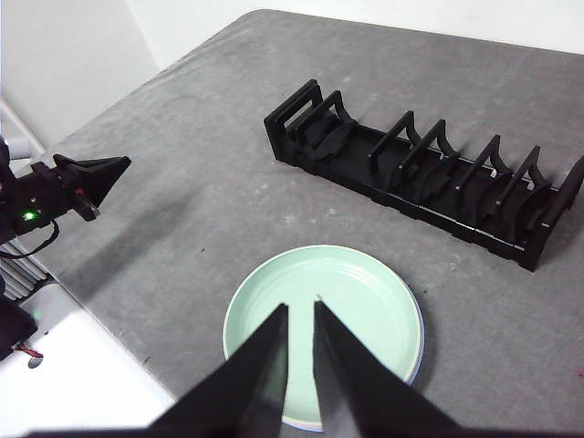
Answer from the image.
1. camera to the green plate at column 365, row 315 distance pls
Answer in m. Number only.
0.454
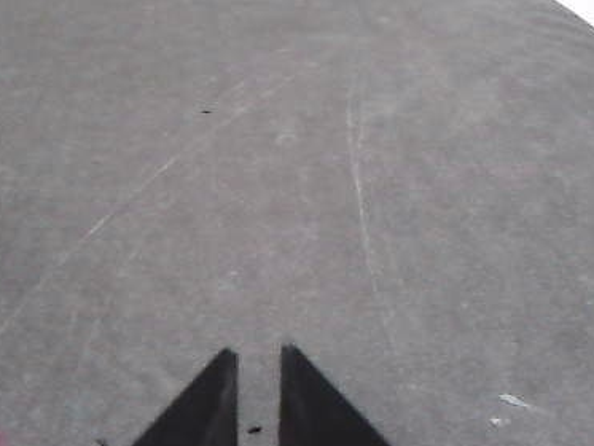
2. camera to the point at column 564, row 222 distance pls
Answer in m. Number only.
0.398
